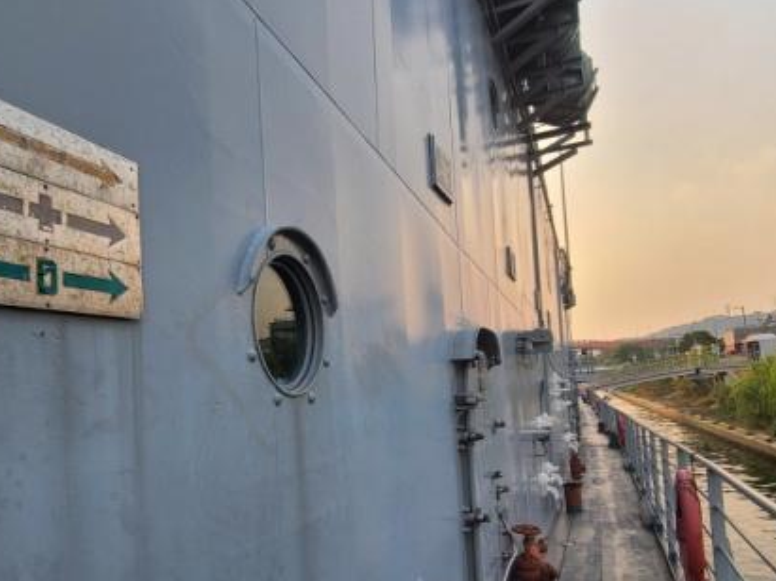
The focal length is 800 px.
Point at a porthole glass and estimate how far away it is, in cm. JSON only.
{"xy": [287, 306], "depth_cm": 207.4}
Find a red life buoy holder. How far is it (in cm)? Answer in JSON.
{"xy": [691, 532], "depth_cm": 427.6}
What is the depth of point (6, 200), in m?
1.261
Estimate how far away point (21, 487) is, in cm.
125.2
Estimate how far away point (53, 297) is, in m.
1.309
